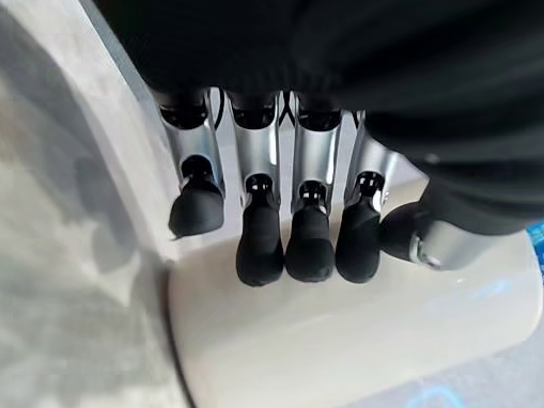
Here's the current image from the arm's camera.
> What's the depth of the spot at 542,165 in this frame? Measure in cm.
approx. 5.8cm
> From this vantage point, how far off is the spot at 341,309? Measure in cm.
approx. 13.5cm
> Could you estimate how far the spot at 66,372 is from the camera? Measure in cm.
approx. 7.6cm
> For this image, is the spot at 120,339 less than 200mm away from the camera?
yes
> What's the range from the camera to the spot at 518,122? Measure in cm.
approx. 5.2cm
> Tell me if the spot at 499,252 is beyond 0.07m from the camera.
yes
